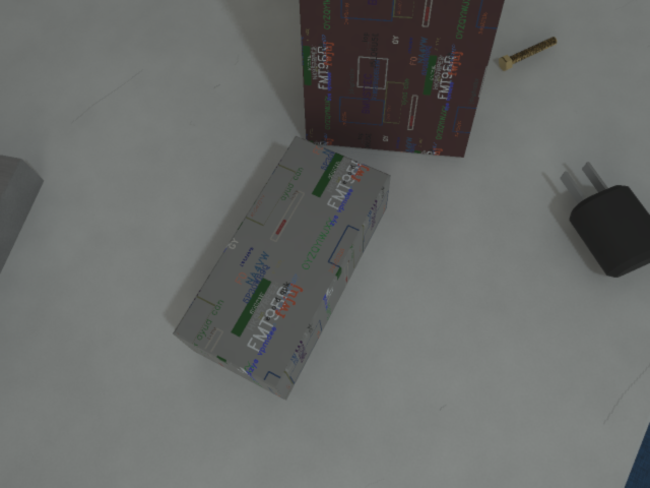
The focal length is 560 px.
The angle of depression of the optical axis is 67 degrees.
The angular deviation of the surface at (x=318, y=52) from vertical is 14 degrees.
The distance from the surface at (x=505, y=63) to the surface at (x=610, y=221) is 11 cm.
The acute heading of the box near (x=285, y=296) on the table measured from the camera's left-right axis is 63 degrees.
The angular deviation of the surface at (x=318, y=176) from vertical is 90 degrees.
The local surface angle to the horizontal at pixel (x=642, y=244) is 0 degrees.
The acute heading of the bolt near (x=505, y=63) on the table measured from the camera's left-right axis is 27 degrees.
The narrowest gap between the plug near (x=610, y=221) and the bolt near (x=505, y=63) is 7 cm.
